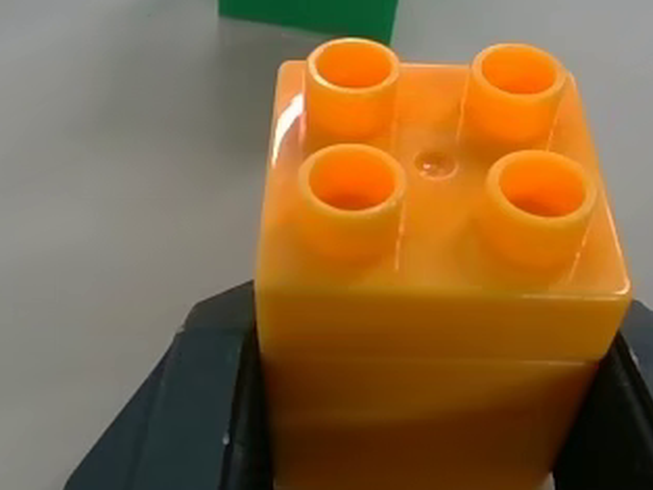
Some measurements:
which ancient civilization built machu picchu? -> the inca built machu picchu.
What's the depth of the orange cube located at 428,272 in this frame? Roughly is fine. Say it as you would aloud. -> Seven centimetres.
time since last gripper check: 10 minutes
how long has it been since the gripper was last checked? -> 10 minutes
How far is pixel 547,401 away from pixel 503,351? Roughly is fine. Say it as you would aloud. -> One centimetre.
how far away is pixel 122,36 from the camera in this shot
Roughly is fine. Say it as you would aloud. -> Fourteen centimetres.
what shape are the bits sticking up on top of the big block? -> they're round, hollow cylinders.
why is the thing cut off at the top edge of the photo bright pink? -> it's actually green, not pink
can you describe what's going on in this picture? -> a shiny orange toy brick fills much of the view, sitting between two dark gripper fingers. part of a green object shows at the top edge, and the surface behind is plain and greyish.
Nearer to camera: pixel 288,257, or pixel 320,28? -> Pixel 288,257.
